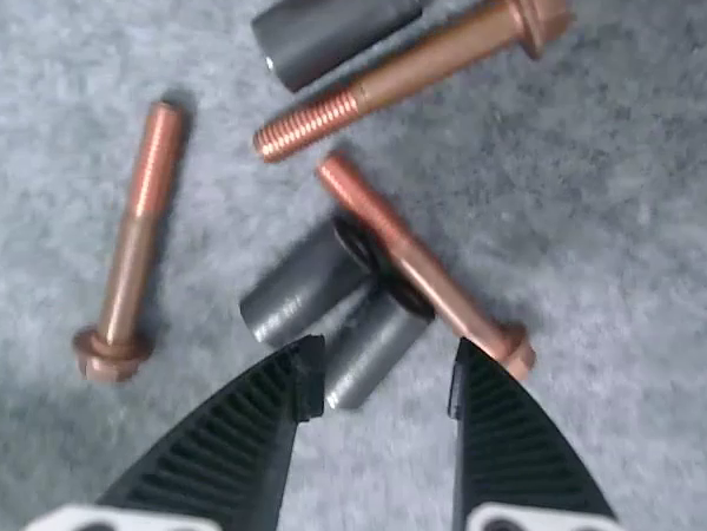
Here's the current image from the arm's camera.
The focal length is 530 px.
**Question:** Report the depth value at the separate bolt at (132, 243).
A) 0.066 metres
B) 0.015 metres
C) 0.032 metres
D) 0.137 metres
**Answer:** D

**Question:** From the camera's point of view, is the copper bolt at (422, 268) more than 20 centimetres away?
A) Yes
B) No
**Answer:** B

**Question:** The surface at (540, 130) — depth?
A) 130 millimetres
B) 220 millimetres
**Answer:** A

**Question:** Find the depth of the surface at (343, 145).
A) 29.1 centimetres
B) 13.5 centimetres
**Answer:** B

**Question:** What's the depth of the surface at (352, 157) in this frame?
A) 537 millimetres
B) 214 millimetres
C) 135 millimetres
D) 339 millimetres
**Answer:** C

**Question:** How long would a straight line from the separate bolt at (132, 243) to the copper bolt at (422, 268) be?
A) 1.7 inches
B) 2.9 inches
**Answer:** B

